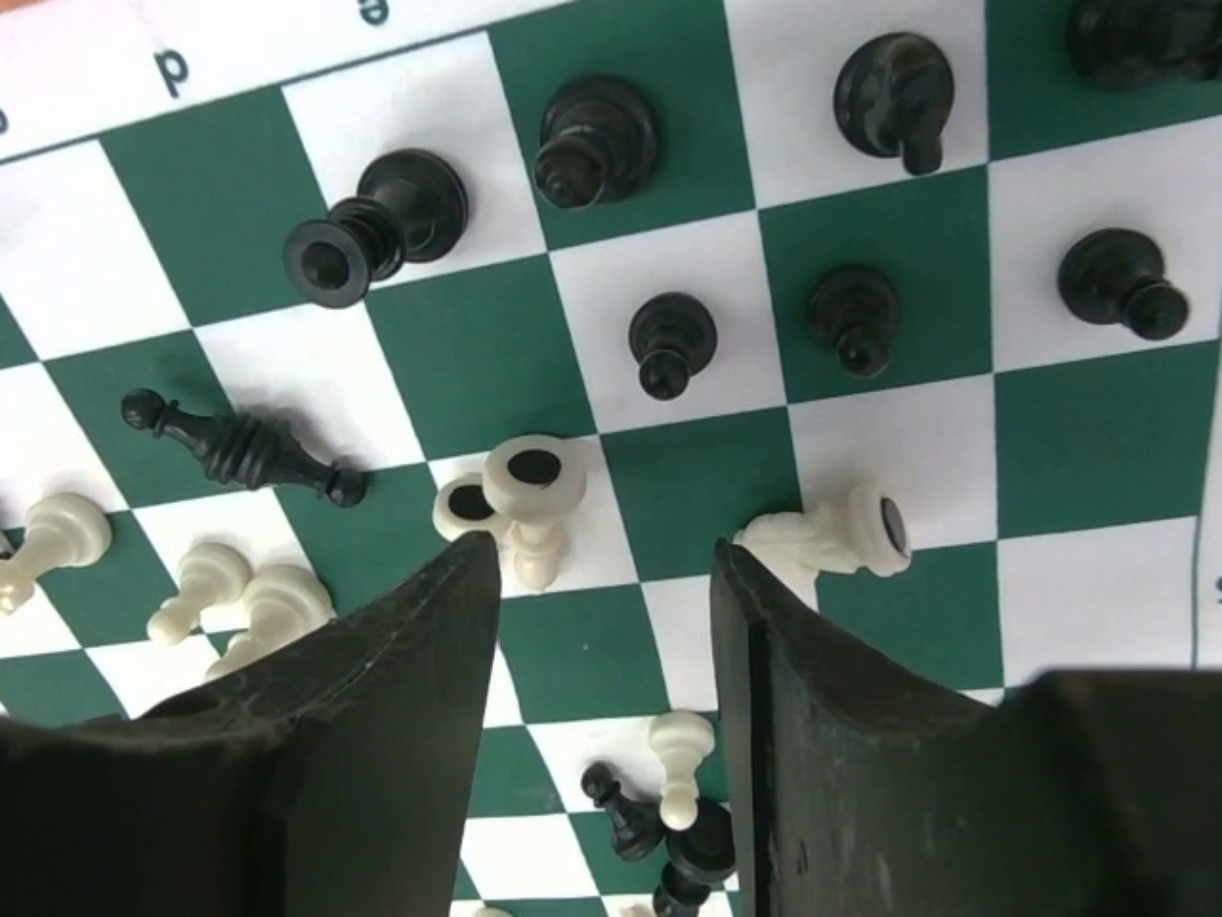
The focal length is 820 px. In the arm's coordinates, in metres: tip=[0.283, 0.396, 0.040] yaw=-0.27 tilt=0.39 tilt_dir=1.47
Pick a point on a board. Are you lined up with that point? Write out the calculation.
Board: pixel (104, 142)
Where the gripper would land: (613, 493)
Gap right in the picture ≈ -0.089 m
Gap up in the picture ≈ 0.069 m
Picture right, in the arm's axes = (cos(yaw), sin(yaw)) = (cos(-0.27), sin(-0.27)) = (0.964, -0.267)
Picture up, in the arm's axes = (-sin(yaw), cos(yaw)) = (0.267, 0.964)
Move = gap right · picture right + gap up · picture up = -0.089 · (0.964, -0.267) + 0.069 · (0.267, 0.964) = (-0.067, 0.090) m
Target = tip + move = (0.283, 0.396) + (-0.067, 0.090) = (0.216, 0.486) m
Distance to move = √((-0.067)² + 0.090²) = 0.112 m
Lined up (within 0.02 m)? 0.112 ≥ 0.02, so no
